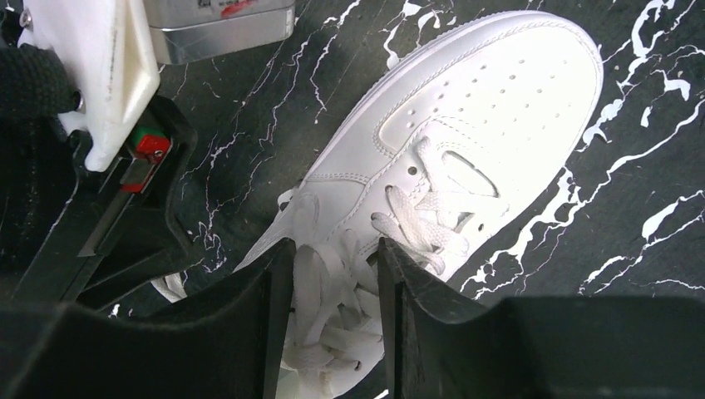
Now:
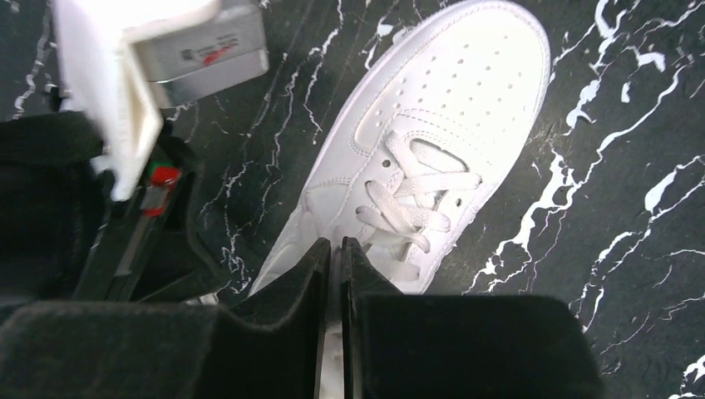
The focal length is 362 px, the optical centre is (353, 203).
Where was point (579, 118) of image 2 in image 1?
[596, 136]
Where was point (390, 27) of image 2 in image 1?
[417, 8]
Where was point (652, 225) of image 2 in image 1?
[644, 252]
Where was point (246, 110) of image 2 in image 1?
[244, 75]
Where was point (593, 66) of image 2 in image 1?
[619, 84]
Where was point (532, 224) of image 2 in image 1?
[530, 237]
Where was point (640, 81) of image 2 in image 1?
[663, 106]
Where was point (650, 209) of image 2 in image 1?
[646, 237]
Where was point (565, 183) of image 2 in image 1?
[570, 200]
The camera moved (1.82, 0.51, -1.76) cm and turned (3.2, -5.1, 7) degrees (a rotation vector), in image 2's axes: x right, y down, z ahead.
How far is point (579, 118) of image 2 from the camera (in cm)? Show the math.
Same point in image 1: (596, 136)
Lens distortion: small
Without the rotation = (596, 136) rotated by (-3.2, 5.1, -7) degrees = (633, 120)
Shift in x = 633 - 579 = 54 px
Pixels from centre = 633 - 353 = 280 px
Depth = (focal length · move right - pixels from centre · move ahead) / shift = (362 · 1.82 - 280 · (-1.76)) / 54 = (658.84 - (-492.8)) / 54 = 1151.64 / 54 = 21.3 cm
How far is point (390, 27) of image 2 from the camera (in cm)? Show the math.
Same point in image 1: (417, 8)
Lens distortion: small
Without the rotation = (417, 8) rotated by (-3.2, 5.1, -7) degrees = (425, 22)
Shift in x = 425 - 390 = 35 px
Pixels from centre = 425 - 353 = 72 px
Depth = (focal length · move right - pixels from centre · move ahead) / shift = (362 · 1.82 - 72 · (-1.76)) / 35 = (658.84 - (-126.72)) / 35 = 785.56 / 35 = 22.4 cm
